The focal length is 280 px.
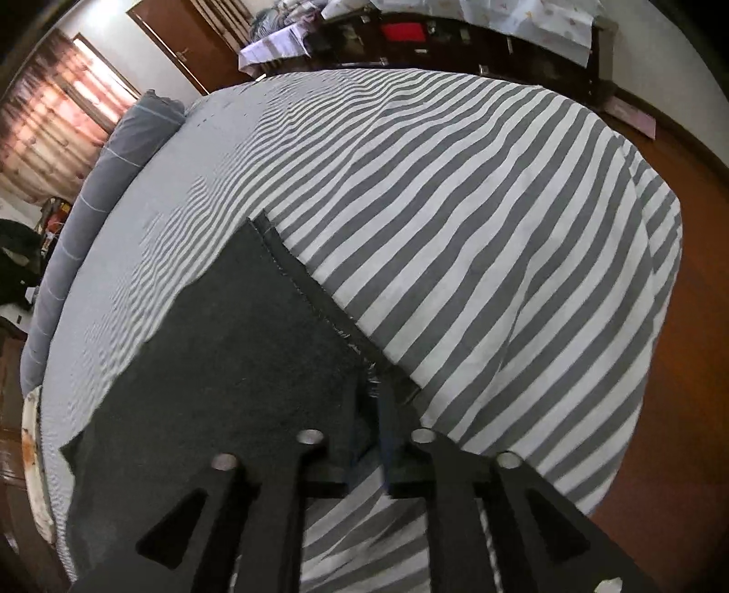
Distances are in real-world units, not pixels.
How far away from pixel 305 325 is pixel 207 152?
37.3cm

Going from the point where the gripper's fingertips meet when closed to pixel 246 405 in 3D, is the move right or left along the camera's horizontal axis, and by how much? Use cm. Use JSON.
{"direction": "left", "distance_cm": 6.1}

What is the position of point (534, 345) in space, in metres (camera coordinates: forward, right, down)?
(0.097, 0.069, 0.014)

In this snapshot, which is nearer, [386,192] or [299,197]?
[386,192]

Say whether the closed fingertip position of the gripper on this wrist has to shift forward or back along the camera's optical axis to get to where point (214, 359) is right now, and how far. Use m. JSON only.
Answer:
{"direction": "forward", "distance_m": 0.024}

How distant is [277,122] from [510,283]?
12.15 inches

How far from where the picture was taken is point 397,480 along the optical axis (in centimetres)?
6.4

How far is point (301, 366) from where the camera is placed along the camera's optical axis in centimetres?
13.0

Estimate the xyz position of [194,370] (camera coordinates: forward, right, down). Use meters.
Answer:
(0.157, -0.109, 0.039)

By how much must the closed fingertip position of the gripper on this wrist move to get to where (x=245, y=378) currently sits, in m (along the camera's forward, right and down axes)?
(0.010, -0.064, 0.001)

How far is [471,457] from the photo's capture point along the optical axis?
0.067m

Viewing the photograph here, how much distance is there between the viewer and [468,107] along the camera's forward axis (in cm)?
16.4

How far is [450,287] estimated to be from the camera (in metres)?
0.119

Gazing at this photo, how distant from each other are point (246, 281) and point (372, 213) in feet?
0.288

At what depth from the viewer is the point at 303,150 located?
8.32 inches

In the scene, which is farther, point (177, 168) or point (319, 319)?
point (177, 168)

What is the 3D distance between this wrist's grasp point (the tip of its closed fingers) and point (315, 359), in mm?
26

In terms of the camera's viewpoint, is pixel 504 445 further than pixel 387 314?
No

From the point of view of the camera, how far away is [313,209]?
172 millimetres

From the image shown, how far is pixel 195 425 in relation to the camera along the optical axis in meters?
0.142

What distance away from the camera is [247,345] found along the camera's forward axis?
147 mm

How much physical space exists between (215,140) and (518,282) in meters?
0.459

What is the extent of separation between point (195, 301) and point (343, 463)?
170 millimetres

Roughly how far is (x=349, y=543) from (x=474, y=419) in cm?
7.7

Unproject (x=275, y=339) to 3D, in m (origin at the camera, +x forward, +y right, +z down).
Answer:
(0.141, -0.045, 0.015)

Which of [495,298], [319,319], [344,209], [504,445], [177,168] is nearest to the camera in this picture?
[504,445]

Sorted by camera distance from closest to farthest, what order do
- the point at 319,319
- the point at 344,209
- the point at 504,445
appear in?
the point at 504,445, the point at 319,319, the point at 344,209
